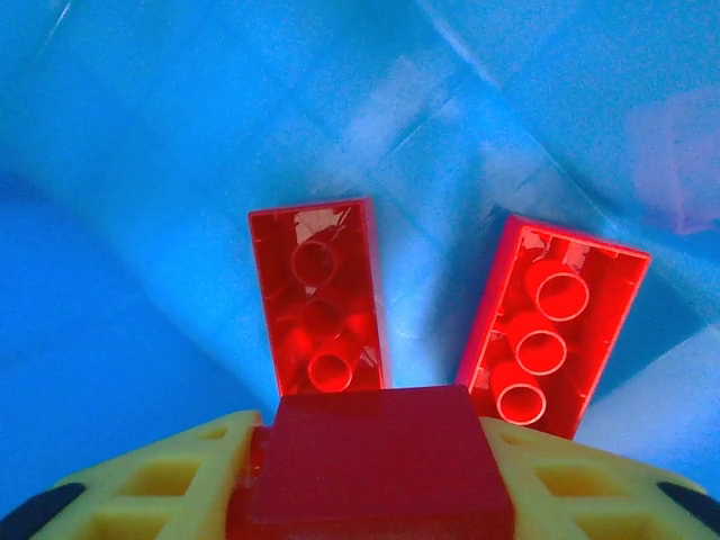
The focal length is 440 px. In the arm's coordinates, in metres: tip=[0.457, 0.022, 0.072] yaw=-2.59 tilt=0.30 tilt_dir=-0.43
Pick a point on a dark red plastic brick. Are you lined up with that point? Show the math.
Dark red plastic brick: at (377, 478)
Going straight down, the gripper lands at: (385, 376)
Error right in the picture ≈ 0.005 m
Error up in the picture ≈ 0.011 m, ignoring height (the point only appears below the landing spot because of the viewpoint)
Picture right, in the arm's axes = (cos(yaw), sin(yaw)) = (cos(-2.59), sin(-2.59)) = (-0.852, -0.524)
Picture up, in the arm's axes = (-sin(yaw), cos(yaw)) = (0.524, -0.852)
Move = error right × picture right + error up × picture up = 0.005 × (-0.852, -0.524) + 0.011 × (0.524, -0.852) = (0.002, -0.012) m
Goal = tip + move = (0.457, 0.022) + (0.002, -0.012) = (0.459, 0.010) m
Distance to move = √(0.002² + (-0.012)²) = 0.012 m
Lined up (within 0.02 m)? 0.012 < 0.02, so yes
